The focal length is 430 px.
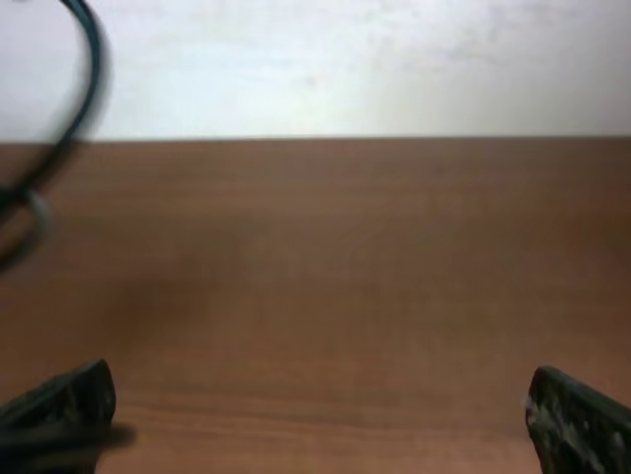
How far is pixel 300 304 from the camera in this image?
1.585 ft

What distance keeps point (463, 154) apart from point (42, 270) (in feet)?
1.91

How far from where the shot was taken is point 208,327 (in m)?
0.47

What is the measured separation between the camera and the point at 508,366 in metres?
0.43

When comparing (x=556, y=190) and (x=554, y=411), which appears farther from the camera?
(x=556, y=190)

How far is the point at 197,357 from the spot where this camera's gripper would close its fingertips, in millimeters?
389

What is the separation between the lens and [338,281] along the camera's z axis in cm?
49.9

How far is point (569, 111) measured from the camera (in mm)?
593

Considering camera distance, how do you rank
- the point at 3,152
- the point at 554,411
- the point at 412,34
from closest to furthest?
the point at 554,411, the point at 412,34, the point at 3,152

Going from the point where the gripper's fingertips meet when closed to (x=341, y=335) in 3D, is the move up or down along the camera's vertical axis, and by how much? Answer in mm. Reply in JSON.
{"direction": "down", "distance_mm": 71}

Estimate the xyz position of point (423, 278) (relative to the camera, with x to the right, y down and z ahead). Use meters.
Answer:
(0.127, 0.048, 0.496)

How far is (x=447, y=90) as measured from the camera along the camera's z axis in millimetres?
577

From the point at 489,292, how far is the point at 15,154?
71.3 centimetres

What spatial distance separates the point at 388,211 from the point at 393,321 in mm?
158

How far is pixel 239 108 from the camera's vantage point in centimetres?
61.5

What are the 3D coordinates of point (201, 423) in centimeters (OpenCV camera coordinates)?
(-10.9, 17.9, 41.2)

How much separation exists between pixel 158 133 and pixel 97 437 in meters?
0.63

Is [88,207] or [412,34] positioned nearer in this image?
[412,34]

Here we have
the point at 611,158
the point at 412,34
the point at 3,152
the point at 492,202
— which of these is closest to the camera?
the point at 412,34

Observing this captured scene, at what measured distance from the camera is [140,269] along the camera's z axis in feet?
1.72

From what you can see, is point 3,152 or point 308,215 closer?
point 308,215

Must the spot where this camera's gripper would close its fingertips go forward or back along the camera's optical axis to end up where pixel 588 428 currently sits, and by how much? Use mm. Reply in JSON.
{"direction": "back", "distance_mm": 21}

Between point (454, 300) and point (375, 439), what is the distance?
0.17 metres

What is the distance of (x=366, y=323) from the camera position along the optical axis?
0.47 m

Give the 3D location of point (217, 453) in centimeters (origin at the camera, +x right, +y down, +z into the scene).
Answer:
(-9.0, 20.0, 39.5)

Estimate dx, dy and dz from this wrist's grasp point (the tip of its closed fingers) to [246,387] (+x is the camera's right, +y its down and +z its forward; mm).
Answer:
(-71, 116, 334)

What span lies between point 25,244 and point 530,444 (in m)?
0.62
